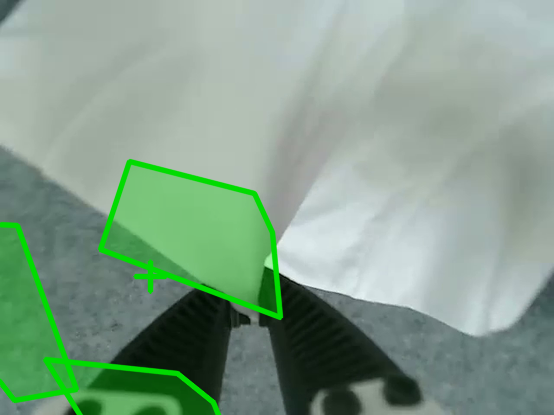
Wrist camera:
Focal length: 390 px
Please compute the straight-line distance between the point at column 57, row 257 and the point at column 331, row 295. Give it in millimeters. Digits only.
147
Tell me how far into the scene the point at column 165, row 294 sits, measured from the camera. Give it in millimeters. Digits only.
214
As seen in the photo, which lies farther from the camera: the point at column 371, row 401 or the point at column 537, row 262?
point at column 537, row 262
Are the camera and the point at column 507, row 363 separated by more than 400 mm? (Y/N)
N
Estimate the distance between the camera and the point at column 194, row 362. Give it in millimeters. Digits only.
89
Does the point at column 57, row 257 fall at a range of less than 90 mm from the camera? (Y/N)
N
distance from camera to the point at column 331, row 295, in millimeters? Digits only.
200
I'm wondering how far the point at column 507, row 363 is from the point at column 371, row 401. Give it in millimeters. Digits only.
181
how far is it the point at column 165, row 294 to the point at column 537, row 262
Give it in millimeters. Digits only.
186
